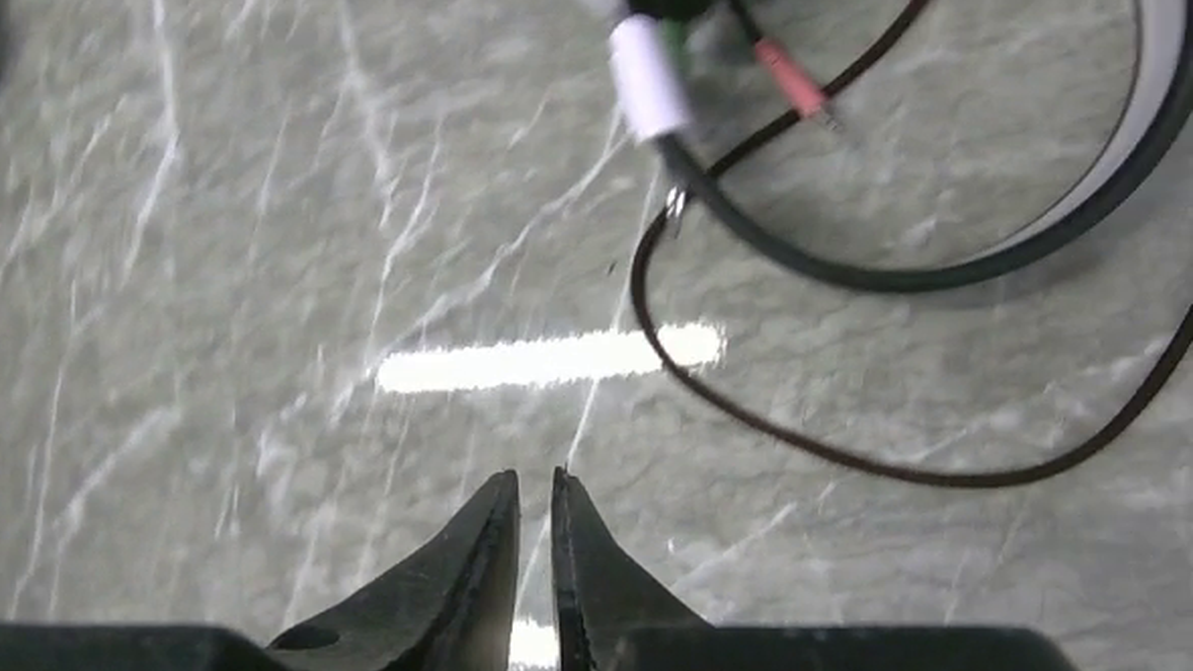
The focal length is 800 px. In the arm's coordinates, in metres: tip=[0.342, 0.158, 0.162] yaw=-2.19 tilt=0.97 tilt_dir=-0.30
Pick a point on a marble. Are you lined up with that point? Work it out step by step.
Marble: pixel (282, 153)
Spot straight below the gripper: (723, 457)
Gap right in the picture: about -0.202 m
Gap up in the picture: about 0.137 m
Picture right, in the arm's axes = (cos(yaw), sin(yaw)) = (cos(-2.19), sin(-2.19)) = (-0.580, -0.814)
Picture up, in the arm's axes = (-sin(yaw), cos(yaw)) = (0.814, -0.580)
Move = gap right * picture right + gap up * picture up = -0.202 * (-0.580, -0.814) + 0.137 * (0.814, -0.580) = (0.229, 0.085) m
New position = tip + move = (0.342, 0.158) + (0.229, 0.085) = (0.571, 0.243) m
Distance to move = sqrt(0.229^2 + 0.085^2) = 0.244 m
Lined up (within 0.02 m)? 0.244 >= 0.02, so no
